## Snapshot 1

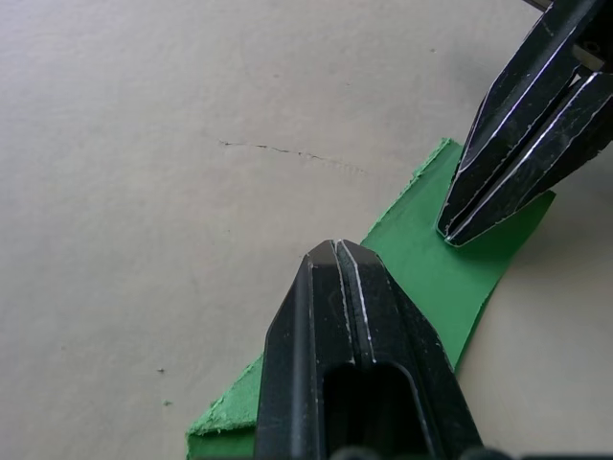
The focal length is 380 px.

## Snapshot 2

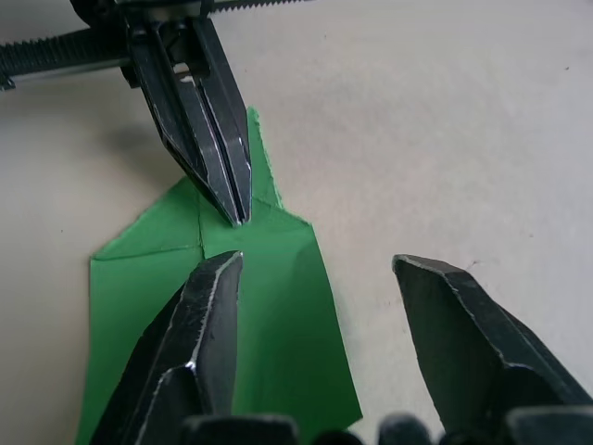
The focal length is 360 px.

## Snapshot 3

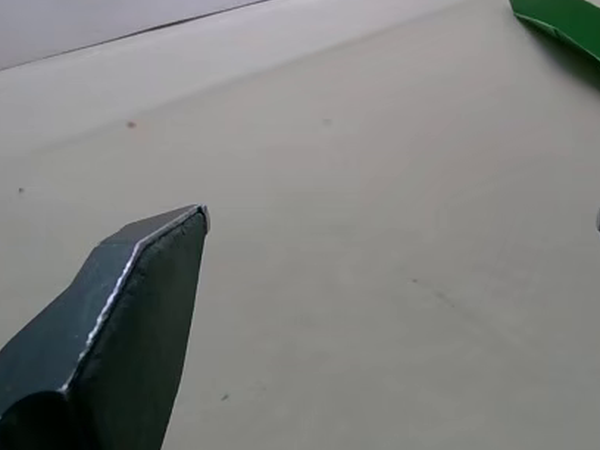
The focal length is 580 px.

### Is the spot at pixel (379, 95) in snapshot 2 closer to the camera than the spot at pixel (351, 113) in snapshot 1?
No.

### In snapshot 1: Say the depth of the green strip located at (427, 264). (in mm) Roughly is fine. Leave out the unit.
107

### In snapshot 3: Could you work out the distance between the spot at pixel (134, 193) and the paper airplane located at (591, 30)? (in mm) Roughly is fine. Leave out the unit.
300

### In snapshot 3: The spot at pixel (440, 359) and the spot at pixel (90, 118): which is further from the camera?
spot at pixel (90, 118)

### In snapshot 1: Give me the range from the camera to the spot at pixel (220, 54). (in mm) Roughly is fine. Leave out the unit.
137

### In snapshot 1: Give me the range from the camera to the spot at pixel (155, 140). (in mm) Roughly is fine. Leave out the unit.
116

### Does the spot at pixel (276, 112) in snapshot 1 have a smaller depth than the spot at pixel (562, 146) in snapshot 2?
Yes.

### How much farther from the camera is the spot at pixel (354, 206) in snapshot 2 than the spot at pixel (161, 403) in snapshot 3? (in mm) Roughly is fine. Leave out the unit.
60

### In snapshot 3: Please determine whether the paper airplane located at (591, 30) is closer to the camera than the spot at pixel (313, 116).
No.

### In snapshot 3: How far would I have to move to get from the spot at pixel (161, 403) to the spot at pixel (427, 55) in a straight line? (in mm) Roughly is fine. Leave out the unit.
307

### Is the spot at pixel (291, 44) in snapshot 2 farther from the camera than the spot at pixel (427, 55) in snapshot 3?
No.

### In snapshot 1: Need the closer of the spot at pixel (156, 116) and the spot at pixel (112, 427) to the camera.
spot at pixel (112, 427)

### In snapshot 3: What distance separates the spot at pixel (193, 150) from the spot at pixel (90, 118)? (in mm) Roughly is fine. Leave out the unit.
49

